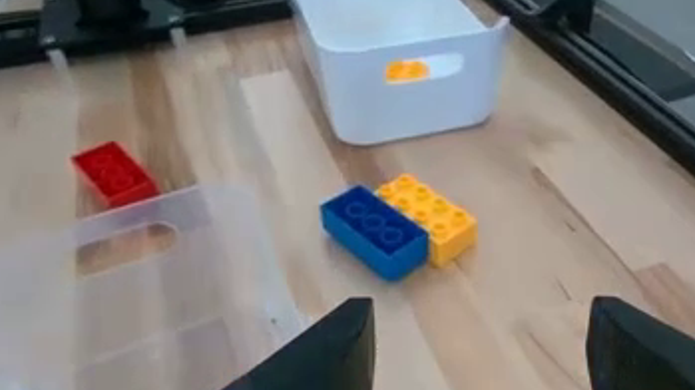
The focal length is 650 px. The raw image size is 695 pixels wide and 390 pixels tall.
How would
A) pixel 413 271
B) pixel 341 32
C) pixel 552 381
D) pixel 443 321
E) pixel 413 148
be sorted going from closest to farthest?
pixel 552 381
pixel 443 321
pixel 413 271
pixel 413 148
pixel 341 32

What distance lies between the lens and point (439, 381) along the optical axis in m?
0.317

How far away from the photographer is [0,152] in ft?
1.651

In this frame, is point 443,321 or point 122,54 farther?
point 122,54

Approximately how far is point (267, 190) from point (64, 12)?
1.124 ft

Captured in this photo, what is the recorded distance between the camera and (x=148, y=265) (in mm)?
398

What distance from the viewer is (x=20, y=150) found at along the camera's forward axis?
50.4 cm

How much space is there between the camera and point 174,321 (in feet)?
1.191

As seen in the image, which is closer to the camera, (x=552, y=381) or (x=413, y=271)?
(x=552, y=381)

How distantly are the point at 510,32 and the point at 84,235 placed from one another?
425mm

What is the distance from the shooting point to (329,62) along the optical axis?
1.461ft

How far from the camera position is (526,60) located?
0.575 meters

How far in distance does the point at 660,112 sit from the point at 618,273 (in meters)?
0.178

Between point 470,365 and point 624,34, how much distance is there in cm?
262.3

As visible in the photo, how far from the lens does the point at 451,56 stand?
0.474m

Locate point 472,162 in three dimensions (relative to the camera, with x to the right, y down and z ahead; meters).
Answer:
(0.091, -0.024, 0.459)

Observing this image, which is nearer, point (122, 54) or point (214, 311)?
point (214, 311)

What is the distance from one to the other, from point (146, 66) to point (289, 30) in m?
0.138

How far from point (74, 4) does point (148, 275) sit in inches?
15.36

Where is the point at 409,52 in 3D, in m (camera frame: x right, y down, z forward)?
(0.044, -0.098, 0.449)

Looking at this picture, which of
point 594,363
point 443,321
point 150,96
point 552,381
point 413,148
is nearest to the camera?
point 594,363

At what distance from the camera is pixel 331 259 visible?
391 mm

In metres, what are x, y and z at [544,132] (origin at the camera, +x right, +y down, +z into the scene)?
(0.152, -0.048, 0.484)
